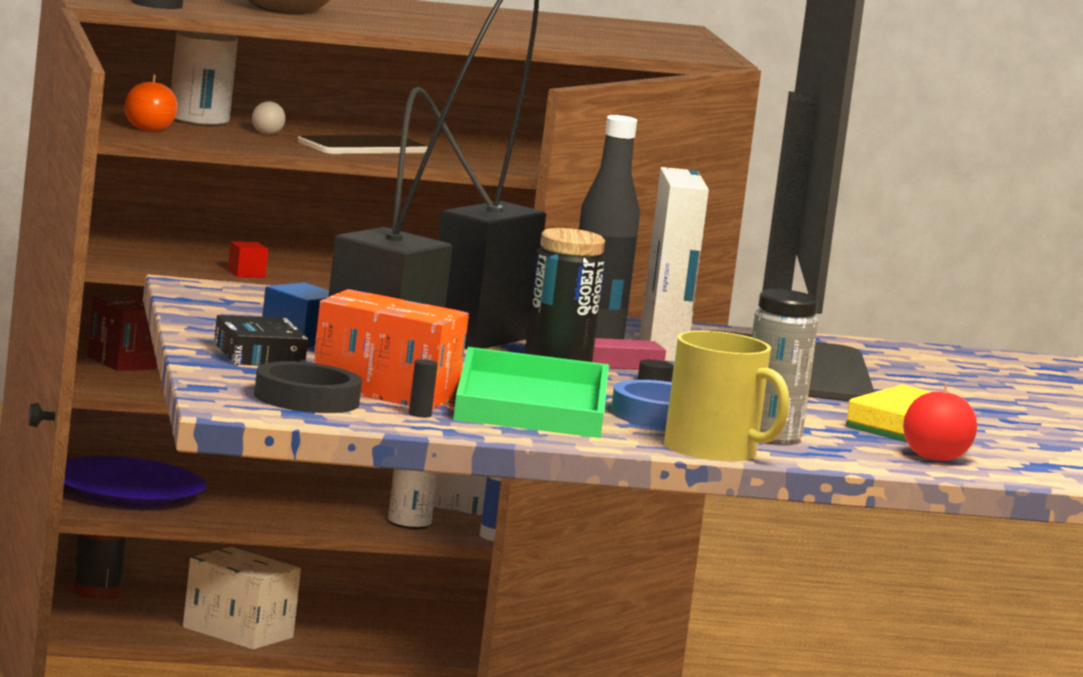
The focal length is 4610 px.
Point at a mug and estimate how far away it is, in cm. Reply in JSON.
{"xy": [721, 396], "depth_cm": 425.2}
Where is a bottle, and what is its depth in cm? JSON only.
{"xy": [614, 223], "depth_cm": 464.4}
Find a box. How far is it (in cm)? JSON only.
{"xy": [391, 343], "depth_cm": 432.5}
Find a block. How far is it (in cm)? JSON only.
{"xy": [626, 353], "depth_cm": 458.4}
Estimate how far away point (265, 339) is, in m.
4.41
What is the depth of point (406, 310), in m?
4.35
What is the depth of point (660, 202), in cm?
467.4
